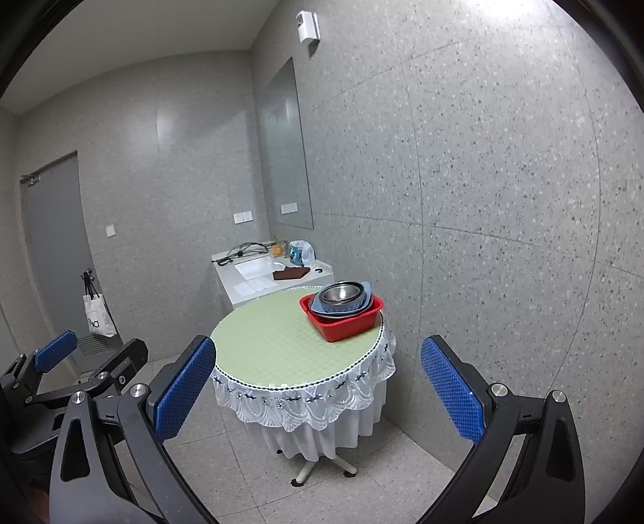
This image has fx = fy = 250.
The camera sees the round table at (278, 346) at a depth of 0.699 metres.
In this image, the depth of pixel (259, 285) is roughly 1.392 metres.
The scene depth at pixel (314, 231) is 1.505 metres.
Between the blue plate at (364, 300) and the white sink counter at (238, 279), the more distant from the lens is the white sink counter.
